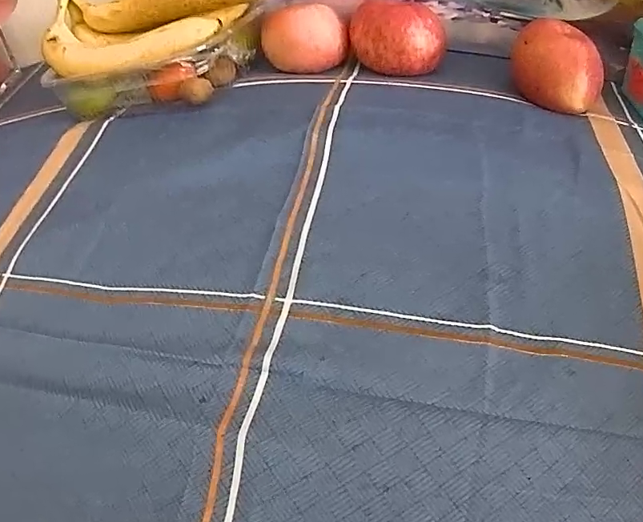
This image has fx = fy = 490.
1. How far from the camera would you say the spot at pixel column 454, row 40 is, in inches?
16.5 inches
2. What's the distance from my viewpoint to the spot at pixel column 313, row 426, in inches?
7.9 inches
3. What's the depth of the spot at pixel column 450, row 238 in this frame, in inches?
10.4 inches
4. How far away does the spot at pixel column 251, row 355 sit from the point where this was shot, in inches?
9.0 inches
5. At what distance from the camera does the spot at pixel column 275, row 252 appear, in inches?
10.6 inches
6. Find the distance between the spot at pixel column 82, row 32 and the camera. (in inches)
15.4 inches
